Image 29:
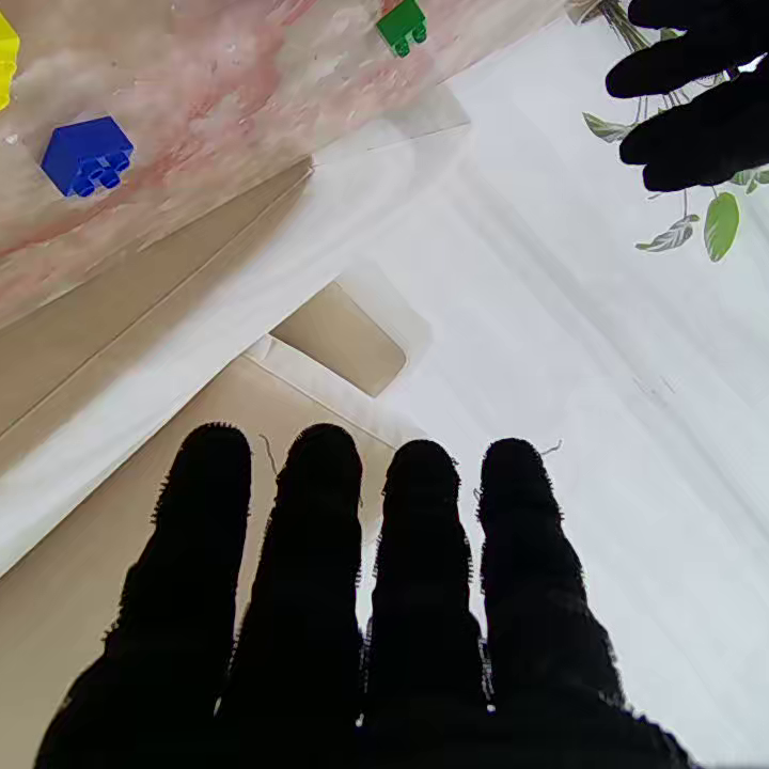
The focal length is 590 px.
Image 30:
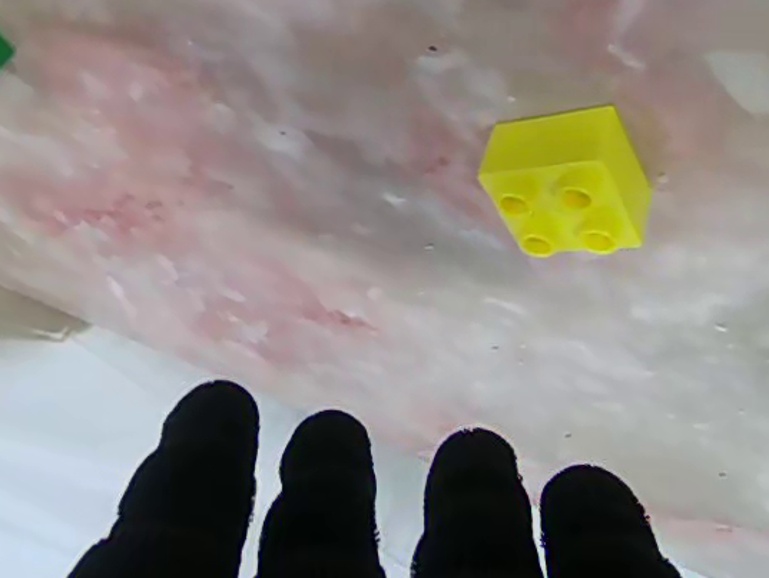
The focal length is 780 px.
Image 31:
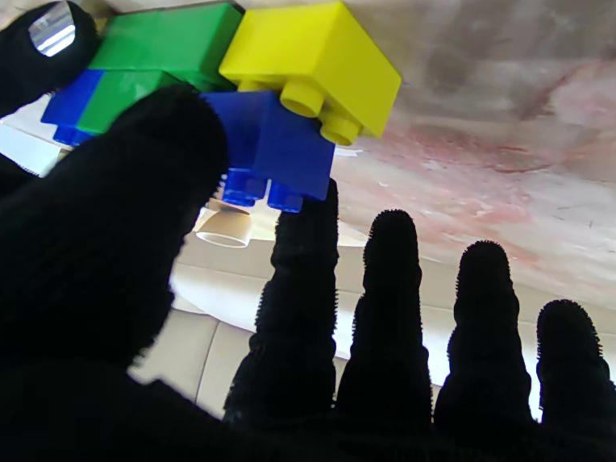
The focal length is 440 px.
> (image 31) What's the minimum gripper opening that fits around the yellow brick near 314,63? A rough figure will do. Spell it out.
one inch
